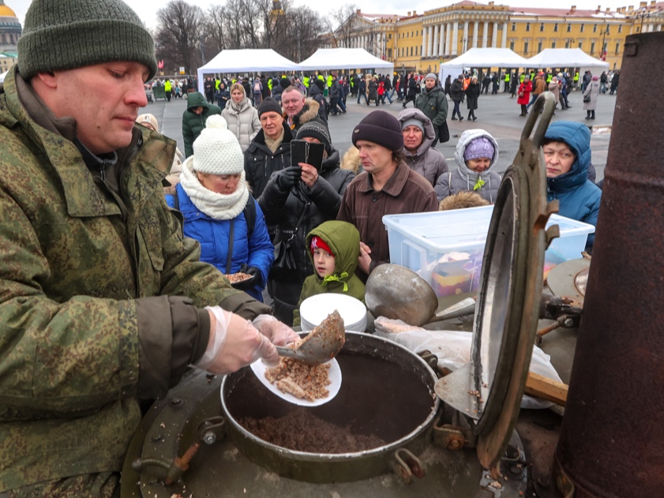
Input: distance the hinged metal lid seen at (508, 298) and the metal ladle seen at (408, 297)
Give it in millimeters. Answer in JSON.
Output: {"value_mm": 773}
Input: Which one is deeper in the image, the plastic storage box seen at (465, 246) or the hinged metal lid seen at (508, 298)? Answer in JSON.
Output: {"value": "plastic storage box"}
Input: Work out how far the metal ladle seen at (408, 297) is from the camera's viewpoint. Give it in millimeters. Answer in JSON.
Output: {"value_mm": 1546}
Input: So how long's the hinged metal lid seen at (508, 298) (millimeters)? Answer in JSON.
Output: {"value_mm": 471}
